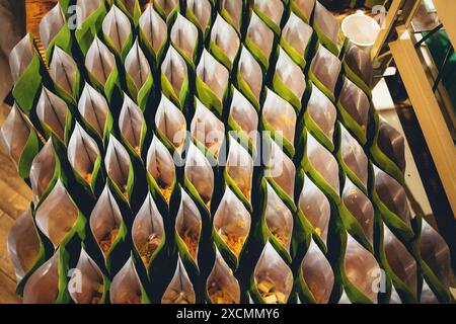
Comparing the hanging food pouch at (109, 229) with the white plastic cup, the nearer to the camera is the hanging food pouch.
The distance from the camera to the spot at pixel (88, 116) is 1.28 m.
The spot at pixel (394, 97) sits 1.51 m from the camera.
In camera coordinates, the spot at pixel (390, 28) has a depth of 1.41 m.
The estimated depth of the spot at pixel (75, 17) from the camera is 1.37 m.
